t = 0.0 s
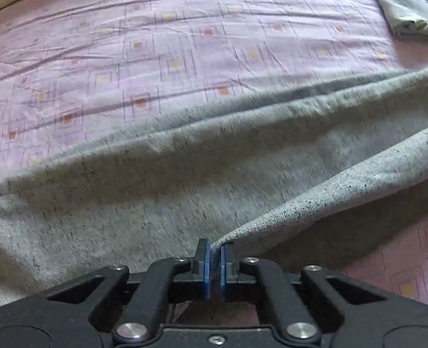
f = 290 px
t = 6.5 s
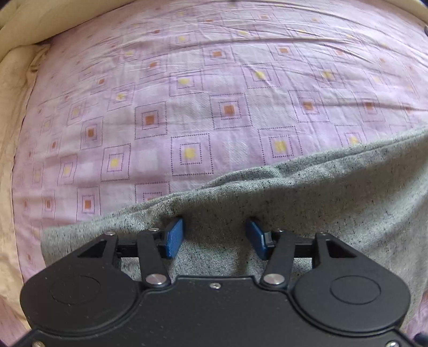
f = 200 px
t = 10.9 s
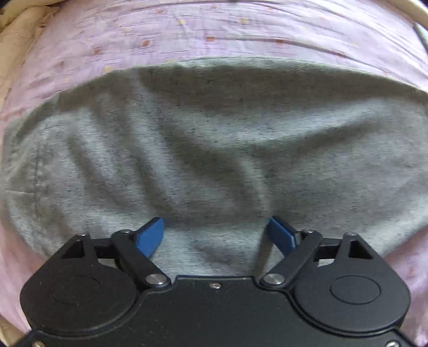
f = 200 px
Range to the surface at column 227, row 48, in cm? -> 18.0 centimetres.
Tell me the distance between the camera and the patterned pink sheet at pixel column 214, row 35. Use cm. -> Maybe 18.7 centimetres.
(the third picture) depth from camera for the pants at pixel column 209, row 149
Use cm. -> Looks like 14.6 centimetres.
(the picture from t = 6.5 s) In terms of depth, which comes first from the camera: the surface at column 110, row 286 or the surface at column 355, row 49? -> The closer one is the surface at column 110, row 286.
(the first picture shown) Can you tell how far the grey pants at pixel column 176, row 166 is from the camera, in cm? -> Depth: 23.1 centimetres.
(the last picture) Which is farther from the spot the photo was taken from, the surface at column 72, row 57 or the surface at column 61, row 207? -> The surface at column 72, row 57 is the more distant one.
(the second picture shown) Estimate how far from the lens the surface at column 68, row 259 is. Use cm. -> 6.1 centimetres from the camera.
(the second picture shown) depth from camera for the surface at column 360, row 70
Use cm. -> It's roughly 17.4 centimetres from the lens.
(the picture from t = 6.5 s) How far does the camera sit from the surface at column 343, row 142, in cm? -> Depth: 16.1 centimetres.
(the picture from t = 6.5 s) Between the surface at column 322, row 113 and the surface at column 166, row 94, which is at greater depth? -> The surface at column 166, row 94, it's more distant.
